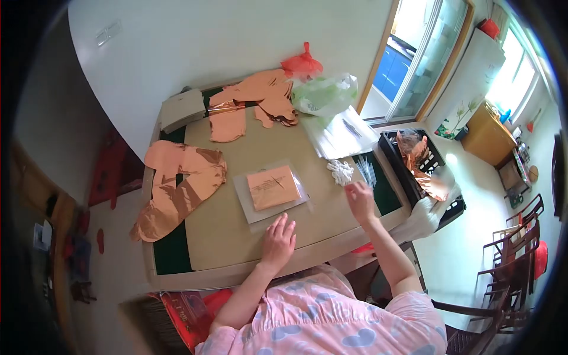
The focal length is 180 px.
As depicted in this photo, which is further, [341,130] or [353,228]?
[341,130]

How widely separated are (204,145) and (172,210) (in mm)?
264

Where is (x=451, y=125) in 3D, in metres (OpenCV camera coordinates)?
(2.317, -0.721, 1.723)

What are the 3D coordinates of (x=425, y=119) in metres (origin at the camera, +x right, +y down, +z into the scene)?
(2.038, -0.837, 2.039)

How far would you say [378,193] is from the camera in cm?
57.0

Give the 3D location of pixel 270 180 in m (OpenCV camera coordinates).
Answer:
(-0.055, 0.014, 0.550)

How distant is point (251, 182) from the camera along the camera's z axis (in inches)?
21.56

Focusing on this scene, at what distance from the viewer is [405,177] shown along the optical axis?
0.57 m

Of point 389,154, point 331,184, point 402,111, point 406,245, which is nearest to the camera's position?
point 331,184

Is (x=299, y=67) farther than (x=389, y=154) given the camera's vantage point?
Yes

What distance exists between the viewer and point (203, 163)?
0.56 m

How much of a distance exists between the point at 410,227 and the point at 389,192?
16.5cm

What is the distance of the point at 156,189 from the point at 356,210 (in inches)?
25.45

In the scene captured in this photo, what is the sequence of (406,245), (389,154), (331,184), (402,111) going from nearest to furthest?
(331,184) → (389,154) → (406,245) → (402,111)

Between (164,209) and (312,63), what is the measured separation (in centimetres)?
99.5

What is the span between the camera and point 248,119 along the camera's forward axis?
69.5cm

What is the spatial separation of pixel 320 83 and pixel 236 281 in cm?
73.3

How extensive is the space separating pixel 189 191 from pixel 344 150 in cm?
54.4

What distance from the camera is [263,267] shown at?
1.276 feet

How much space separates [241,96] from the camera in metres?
0.77

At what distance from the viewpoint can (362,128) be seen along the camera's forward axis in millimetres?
701

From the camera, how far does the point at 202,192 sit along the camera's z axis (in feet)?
1.70

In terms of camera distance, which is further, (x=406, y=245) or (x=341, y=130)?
(x=406, y=245)
